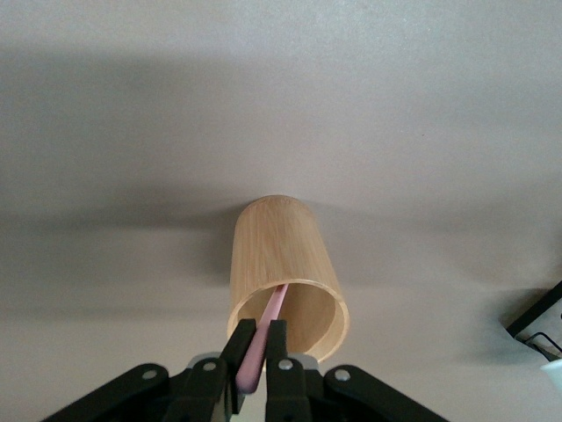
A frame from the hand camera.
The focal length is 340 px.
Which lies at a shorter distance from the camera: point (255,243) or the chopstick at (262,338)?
The closer one is the chopstick at (262,338).

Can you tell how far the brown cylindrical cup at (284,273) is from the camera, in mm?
I'd estimate 203 mm.

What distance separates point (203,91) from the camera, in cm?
It's roughly 26.4 cm from the lens.

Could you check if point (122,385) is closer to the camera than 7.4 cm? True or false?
False.

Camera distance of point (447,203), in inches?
It's 12.9 in away.

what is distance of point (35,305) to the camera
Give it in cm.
It's roughly 34.6 cm from the lens.

